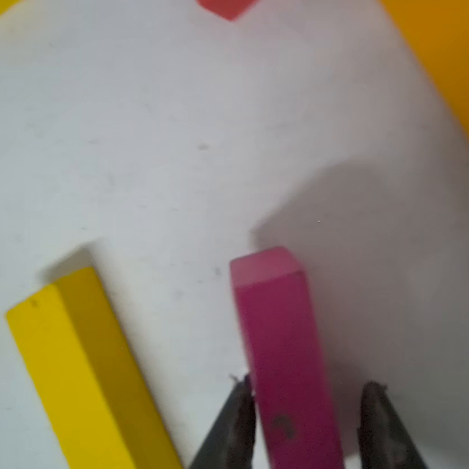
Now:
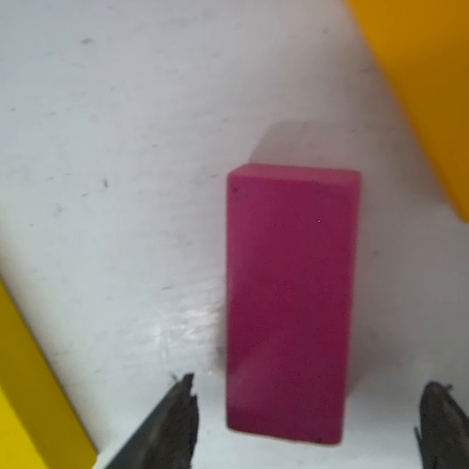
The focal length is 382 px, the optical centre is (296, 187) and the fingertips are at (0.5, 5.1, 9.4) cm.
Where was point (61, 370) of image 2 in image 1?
[178, 441]
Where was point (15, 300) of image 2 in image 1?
[142, 372]
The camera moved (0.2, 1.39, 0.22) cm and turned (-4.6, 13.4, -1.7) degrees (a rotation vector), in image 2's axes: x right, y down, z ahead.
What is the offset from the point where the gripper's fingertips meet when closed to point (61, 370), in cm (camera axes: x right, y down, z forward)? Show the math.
Match in image 1: (178, 441)
Lens distortion: small, but non-square pixels can throw off triangulation
Estimated depth ≈ 11.4 cm
Right of the camera ≈ -7.0 cm
Down from the camera ≈ 5.1 cm
From the fingertips = (right, down, depth) - fingertips = (-7.0, 5.1, 11.4) - (0.5, 5.1, 9.4) = (-7.5, 0.0, 2.0) cm
If I closed now, would that point be between the fingertips? no
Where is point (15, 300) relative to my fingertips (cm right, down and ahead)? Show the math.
Match in image 1: (142, 372)
Lens distortion: small, but non-square pixels can throw off triangulation
Estimated depth ≈ 11.1 cm
Right of the camera ≈ -8.2 cm
Down from the camera ≈ 3.1 cm
From the fingertips = (right, down, depth) - fingertips = (-8.2, 3.1, 11.1) - (0.5, 5.1, 9.4) = (-8.7, -2.0, 1.7) cm
If I closed now, would that point be between the fingertips? no
